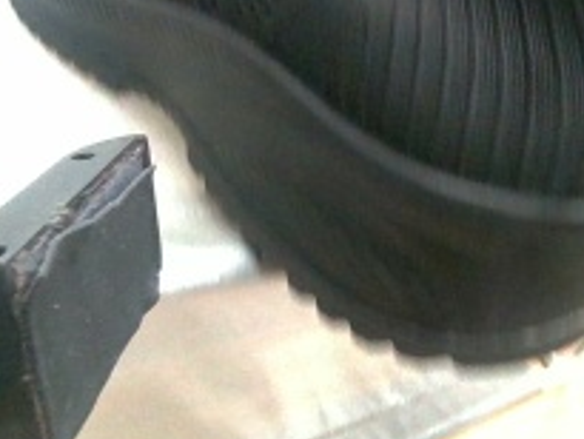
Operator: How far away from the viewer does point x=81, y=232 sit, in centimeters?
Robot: 8.4 cm
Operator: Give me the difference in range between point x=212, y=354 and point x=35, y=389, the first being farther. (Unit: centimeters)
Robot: 28.5 cm
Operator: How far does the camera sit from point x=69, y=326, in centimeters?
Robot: 8.3 cm
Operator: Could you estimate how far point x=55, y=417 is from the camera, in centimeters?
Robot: 8.1 cm
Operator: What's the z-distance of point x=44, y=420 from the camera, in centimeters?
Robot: 7.9 cm
